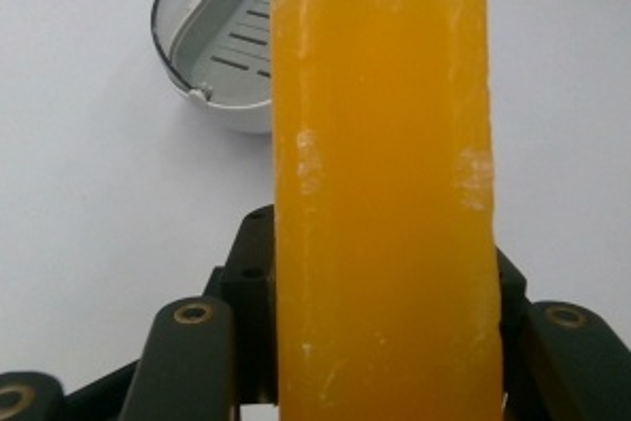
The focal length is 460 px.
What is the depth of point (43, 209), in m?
0.247
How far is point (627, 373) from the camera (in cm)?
6.3
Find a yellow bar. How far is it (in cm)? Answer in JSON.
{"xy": [387, 271], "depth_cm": 7.3}
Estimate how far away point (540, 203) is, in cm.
23.9
